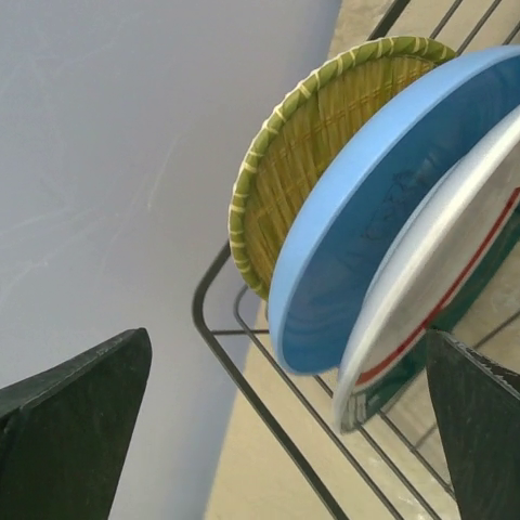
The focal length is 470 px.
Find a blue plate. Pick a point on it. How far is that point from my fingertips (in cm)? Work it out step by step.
Where the fingertips would meet: at (286, 339), depth ~ 14.8 cm
Blue plate: at (436, 119), depth ~ 16.8 cm
Forward = object depth - fingertip depth = 16.8 - 14.8 = 2.0 cm
Right of the fingertips ~ 5.3 cm
Down from the fingertips ~ -7.6 cm
Total distance = sqrt(forward**2 + right**2 + down**2) = sqrt(2.0**2 + 5.3**2 + (-7.6)**2) = 9.5 cm
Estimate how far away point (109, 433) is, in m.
0.118
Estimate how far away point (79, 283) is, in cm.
32.1
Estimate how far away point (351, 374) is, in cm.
17.1
